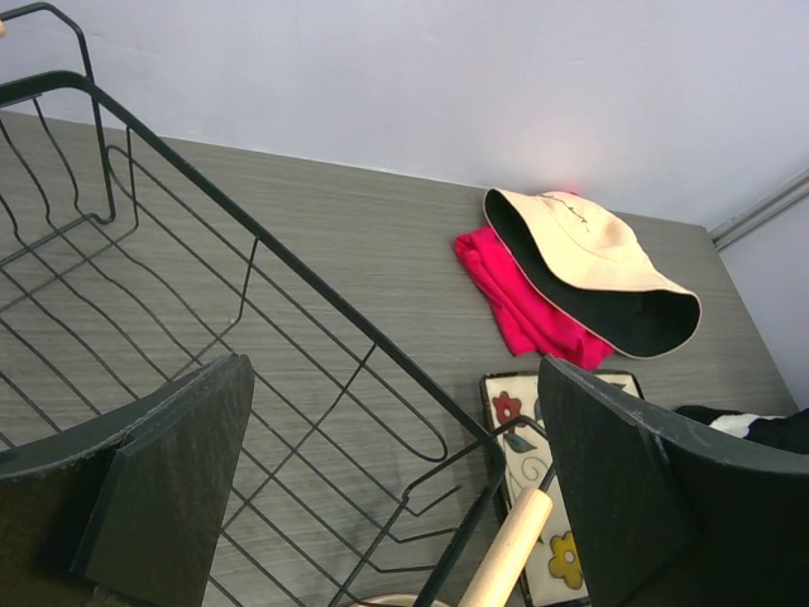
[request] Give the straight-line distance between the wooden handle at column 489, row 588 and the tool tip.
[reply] The wooden handle at column 489, row 588 is 152 mm away.
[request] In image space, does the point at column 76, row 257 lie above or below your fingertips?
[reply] In the photo, the point at column 76, row 257 is above the fingertips.
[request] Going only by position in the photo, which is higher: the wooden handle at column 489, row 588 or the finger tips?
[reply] The finger tips are higher in the photo.
